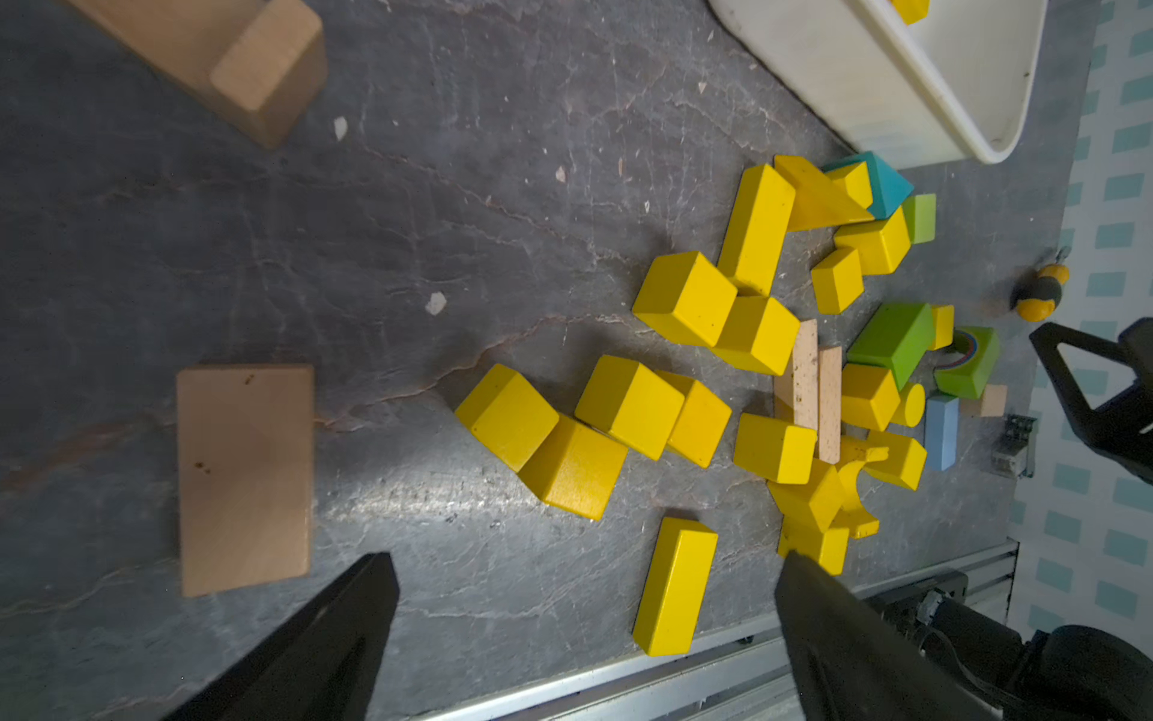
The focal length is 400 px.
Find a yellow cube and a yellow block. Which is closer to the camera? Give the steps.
Yellow cube: at (630, 404), depth ~ 16.1 cm
Yellow block: at (662, 629), depth ~ 20.2 cm
Comparison: 16.1 < 20.2
Closer: yellow cube
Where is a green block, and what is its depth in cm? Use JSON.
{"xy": [898, 334], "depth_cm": 27.9}
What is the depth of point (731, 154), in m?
0.22
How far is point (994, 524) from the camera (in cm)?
50.0
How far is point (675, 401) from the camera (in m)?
0.17
